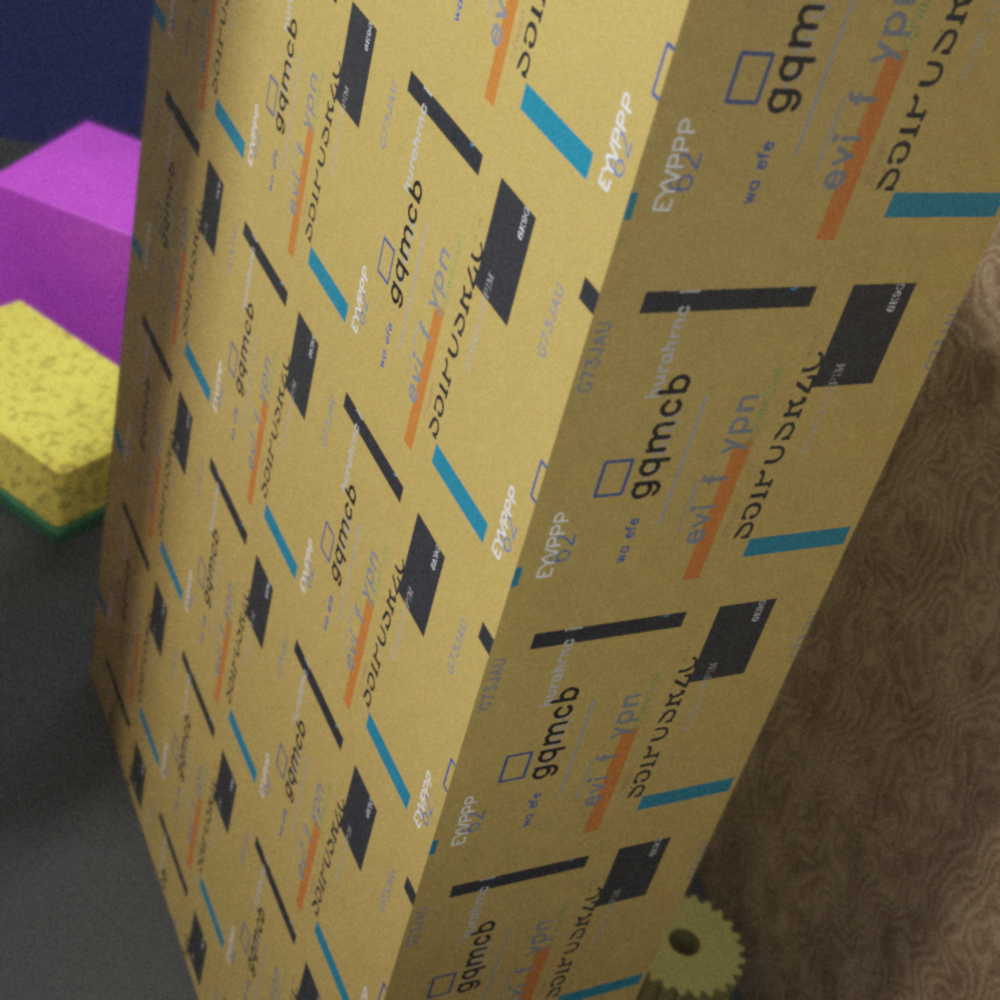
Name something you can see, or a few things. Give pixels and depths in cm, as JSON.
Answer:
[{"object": "sponge", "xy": [53, 425], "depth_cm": 50.1}]

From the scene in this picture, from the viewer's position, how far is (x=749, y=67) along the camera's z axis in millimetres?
175

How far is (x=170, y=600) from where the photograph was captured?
375mm

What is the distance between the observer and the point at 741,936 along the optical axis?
16.79 inches

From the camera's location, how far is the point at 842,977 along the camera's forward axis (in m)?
0.374

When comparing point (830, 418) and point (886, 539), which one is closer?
point (830, 418)

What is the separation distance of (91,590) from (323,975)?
0.732 ft

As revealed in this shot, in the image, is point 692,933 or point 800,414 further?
point 692,933

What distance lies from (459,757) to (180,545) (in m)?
0.147

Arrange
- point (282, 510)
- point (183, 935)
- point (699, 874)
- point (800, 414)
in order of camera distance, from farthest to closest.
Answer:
point (699, 874), point (183, 935), point (282, 510), point (800, 414)

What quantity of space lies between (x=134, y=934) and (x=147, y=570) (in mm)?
93

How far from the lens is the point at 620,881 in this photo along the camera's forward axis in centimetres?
28.0

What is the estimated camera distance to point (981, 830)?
1.064 ft

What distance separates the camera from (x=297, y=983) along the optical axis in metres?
0.314

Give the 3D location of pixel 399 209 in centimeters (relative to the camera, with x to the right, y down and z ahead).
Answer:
(-1.5, -4.4, 23.6)

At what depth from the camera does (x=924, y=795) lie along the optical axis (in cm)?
34.5

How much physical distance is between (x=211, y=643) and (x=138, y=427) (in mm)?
69

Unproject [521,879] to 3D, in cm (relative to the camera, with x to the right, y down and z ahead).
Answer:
(0.4, 6.5, 26.6)
